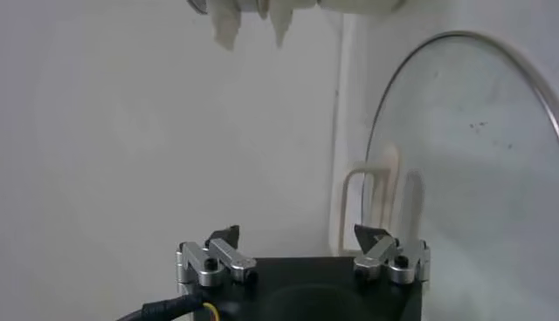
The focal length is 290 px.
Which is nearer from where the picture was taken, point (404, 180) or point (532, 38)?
point (532, 38)

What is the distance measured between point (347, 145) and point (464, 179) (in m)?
0.338

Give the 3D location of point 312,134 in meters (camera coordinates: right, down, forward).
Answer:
(0.067, -0.064, 0.648)

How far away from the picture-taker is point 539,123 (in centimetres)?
13.8

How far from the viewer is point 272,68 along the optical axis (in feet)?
2.046

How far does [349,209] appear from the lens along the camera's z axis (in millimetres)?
482

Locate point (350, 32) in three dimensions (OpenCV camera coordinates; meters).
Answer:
(0.126, -0.241, 0.527)

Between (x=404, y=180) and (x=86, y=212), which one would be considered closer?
(x=404, y=180)

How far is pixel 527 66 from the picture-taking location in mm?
146

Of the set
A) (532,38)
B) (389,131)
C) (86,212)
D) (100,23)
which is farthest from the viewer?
(86,212)

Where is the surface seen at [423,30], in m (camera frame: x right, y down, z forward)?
(0.126, -0.118, 0.253)

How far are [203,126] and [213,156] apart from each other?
73 millimetres

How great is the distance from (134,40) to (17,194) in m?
0.454

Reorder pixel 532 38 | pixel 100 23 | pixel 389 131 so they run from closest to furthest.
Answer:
1. pixel 532 38
2. pixel 389 131
3. pixel 100 23

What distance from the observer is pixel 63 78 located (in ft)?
2.041

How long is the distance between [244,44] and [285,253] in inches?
19.25

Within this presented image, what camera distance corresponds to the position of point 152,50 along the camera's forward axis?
0.614 meters

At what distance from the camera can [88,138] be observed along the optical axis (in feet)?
2.122

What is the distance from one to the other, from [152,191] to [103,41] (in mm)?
343

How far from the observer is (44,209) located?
673mm

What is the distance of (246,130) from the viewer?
648mm

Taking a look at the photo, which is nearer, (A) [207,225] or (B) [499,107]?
(B) [499,107]

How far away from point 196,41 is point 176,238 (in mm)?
458
